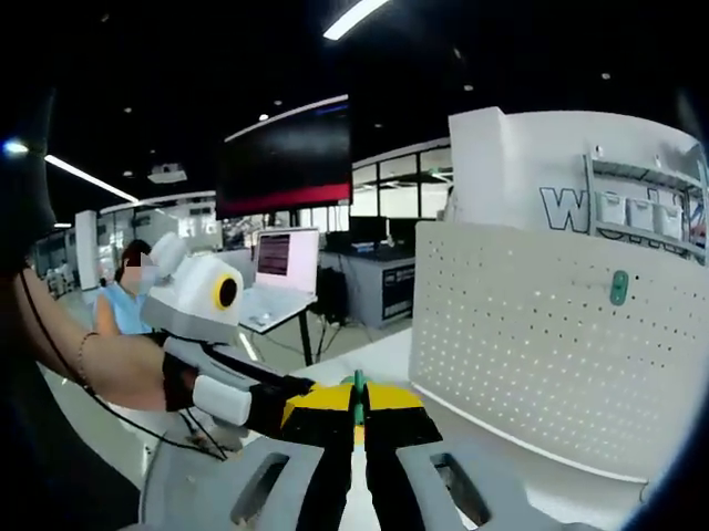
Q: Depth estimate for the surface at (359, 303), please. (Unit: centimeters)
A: 270.8 cm.
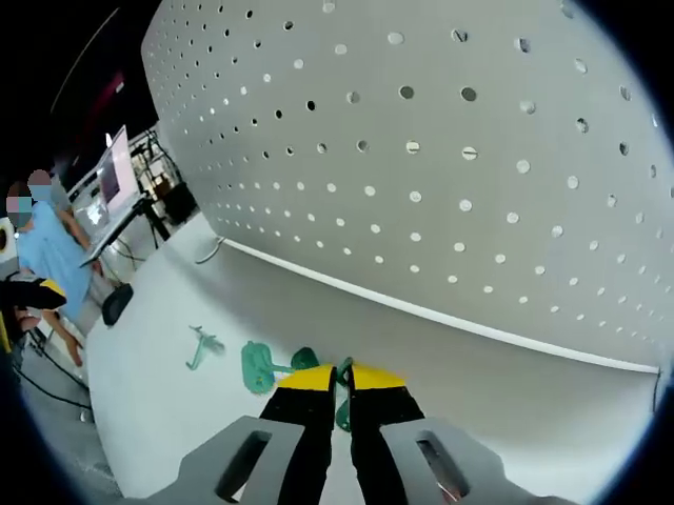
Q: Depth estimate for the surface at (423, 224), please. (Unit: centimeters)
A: 11.3 cm.
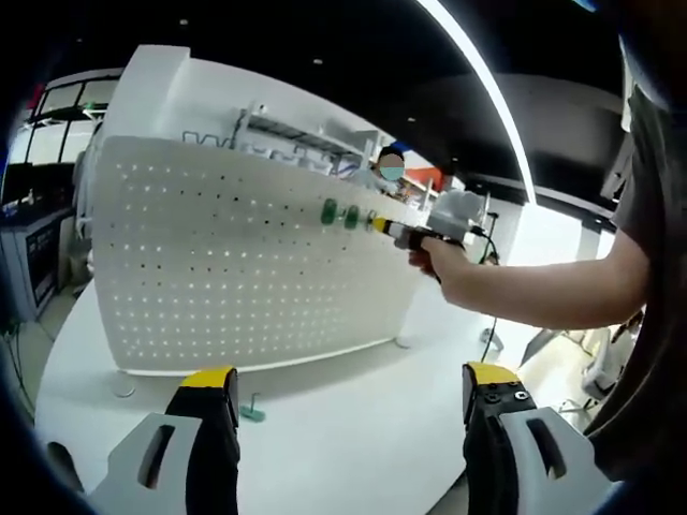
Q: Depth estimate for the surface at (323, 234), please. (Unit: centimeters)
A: 38.3 cm.
